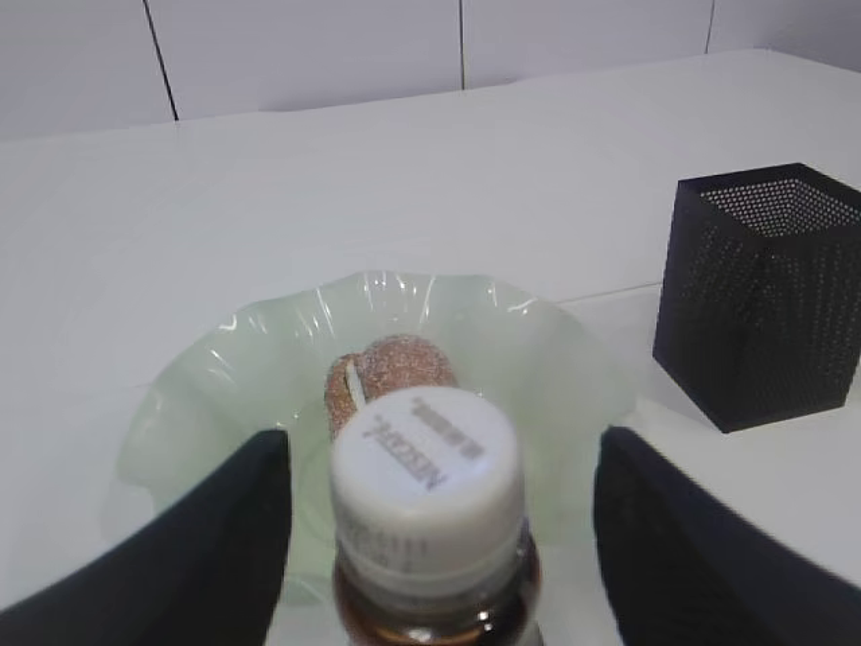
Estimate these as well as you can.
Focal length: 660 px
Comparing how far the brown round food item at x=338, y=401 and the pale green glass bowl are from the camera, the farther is the pale green glass bowl.
